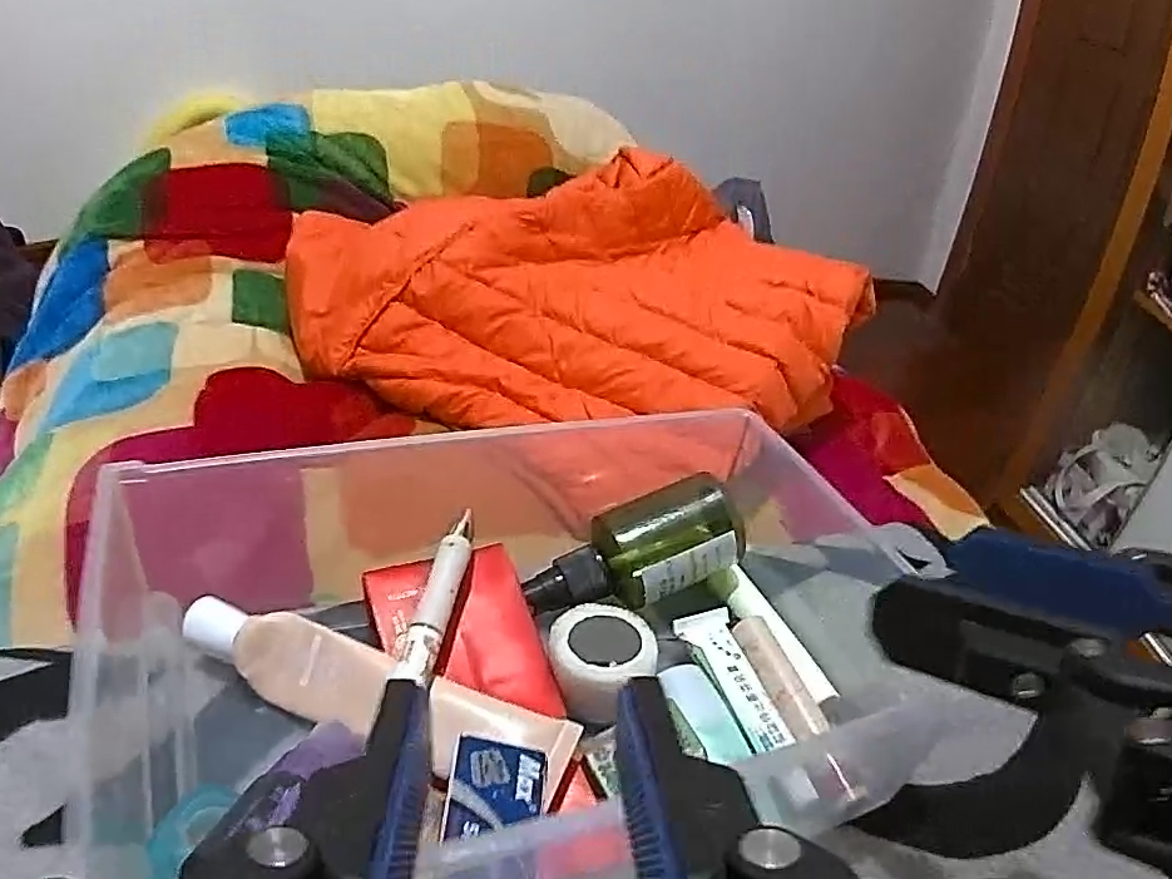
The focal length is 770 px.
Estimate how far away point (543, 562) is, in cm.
31.6
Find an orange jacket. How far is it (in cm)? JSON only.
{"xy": [613, 295], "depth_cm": 58.5}
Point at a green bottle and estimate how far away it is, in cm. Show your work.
Position in the image: (668, 538)
Endpoints: (610, 509), (652, 603)
Size in pixels = √((652 - 610)² + (603 - 509)²) = 103 px
Actual size ≈ 4.0 cm
Depth = focal length · actual size / size in pixels = 770 · 4.0 / 103 = 29.9 cm
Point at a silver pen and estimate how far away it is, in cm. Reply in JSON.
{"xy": [418, 651], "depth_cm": 23.6}
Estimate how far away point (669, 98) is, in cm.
170.0
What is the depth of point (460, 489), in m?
0.29
